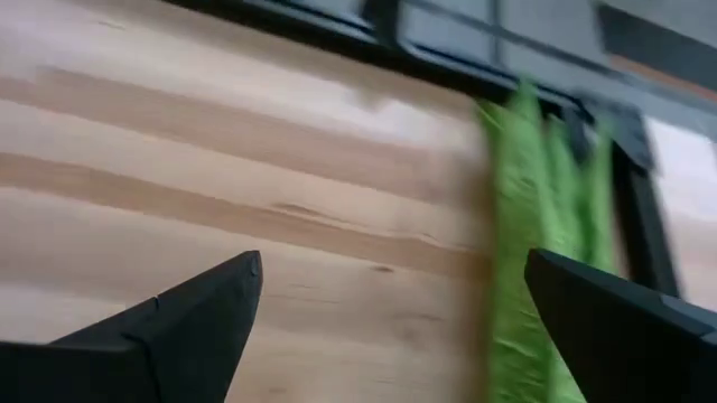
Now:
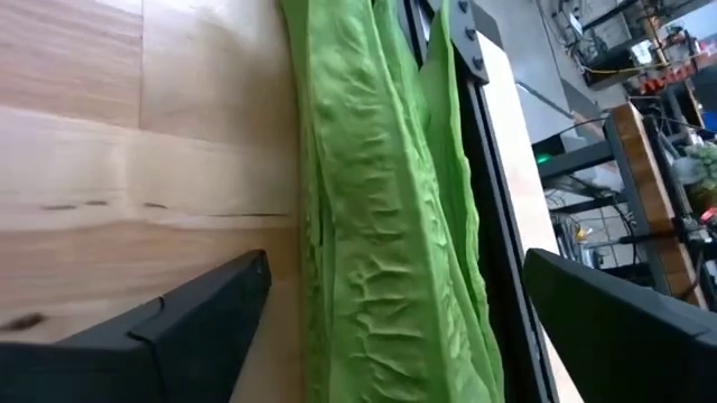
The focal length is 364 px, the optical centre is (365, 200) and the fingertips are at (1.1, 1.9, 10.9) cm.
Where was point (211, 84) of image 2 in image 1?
[449, 180]
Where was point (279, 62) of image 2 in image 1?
[485, 167]
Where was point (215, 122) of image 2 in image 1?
[450, 198]
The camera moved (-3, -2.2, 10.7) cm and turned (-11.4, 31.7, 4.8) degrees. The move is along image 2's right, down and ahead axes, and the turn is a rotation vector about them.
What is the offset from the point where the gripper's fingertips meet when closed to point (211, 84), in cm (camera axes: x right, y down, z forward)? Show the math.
Same point in image 1: (449, 180)
Lens distortion: small, but there's too little parallax to triangulate reliably
Depth by eye: about 10.5 cm
Right of the camera = (x - centre x) * depth / focal length = (211 - 365) * 10.5 / 364 = -4.4 cm
Down from the camera = (y - centre y) * depth / focal length = (84 - 200) * 10.5 / 364 = -3.3 cm
Offset = (right, down, depth) - fingertips = (-4.4, -3.3, 10.5) - (1.1, 1.9, 10.9) = (-5.5, -5.2, -0.4) cm
If I closed now, would that point be between the fingertips? no
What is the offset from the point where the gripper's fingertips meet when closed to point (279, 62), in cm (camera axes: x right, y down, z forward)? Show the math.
Same point in image 1: (485, 167)
Lens distortion: small
With the camera's turn undone = (485, 167) rotated by (11.4, -31.7, -4.8) degrees = (272, 90)
Parallax in y = 90 - 62 = 28 px
Pixels from centre = 90 - 200 = -110 px
Depth = (focal length * move down - pixels from centre * move ahead) / parallax = (364 * (-2.2) - (-110) * 10.7) / 28 = (-800.8 - (-1177)) / 28 = 376.2 / 28 = 13.4 cm
Right of the camera = (x - centre x) * depth / focal length = (279 - 365) * 13.4 / 364 = -3.2 cm
Down from the camera = (y - centre y) * depth / focal length = (62 - 200) * 13.4 / 364 = -5.1 cm
Offset = (right, down, depth) - fingertips = (-3.2, -5.1, 13.4) - (1.1, 1.9, 10.9) = (-4.3, -7.0, 2.5) cm
If I closed now, would that point be between the fingertips? no
